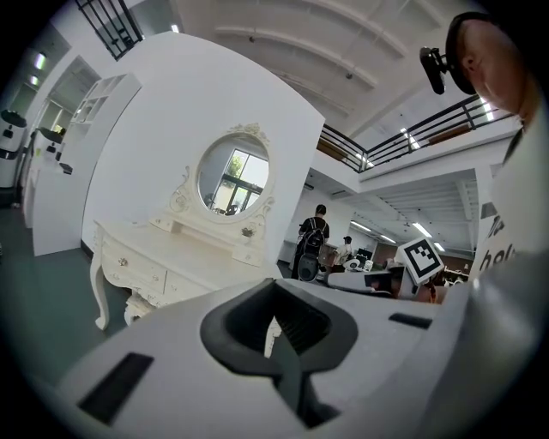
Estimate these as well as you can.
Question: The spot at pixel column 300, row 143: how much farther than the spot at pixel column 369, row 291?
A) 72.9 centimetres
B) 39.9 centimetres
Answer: A)

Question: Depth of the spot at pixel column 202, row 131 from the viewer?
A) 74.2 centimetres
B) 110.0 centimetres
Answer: A)

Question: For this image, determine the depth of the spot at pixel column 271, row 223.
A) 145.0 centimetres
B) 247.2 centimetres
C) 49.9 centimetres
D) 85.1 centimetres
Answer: D)

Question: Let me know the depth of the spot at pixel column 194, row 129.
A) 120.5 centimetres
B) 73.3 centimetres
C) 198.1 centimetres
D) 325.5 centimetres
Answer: B)

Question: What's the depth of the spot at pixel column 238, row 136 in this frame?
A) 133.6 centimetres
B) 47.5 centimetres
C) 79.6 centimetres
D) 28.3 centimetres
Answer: C)

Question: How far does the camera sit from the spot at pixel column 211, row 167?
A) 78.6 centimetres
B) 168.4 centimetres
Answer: A)

